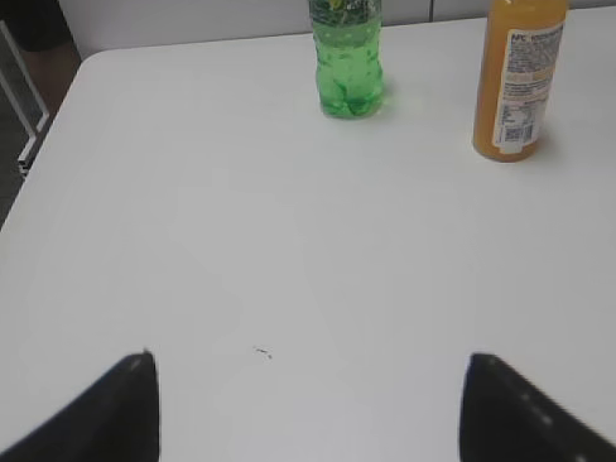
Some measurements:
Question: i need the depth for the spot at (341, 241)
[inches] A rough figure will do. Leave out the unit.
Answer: 18

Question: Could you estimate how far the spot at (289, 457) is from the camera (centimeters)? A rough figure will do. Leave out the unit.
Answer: 35

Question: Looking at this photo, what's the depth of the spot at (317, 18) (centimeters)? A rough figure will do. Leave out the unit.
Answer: 50

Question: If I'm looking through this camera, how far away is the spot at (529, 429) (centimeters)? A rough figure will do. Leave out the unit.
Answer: 9

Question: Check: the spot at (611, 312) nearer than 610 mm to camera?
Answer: yep

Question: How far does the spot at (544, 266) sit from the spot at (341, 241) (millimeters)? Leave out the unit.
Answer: 142

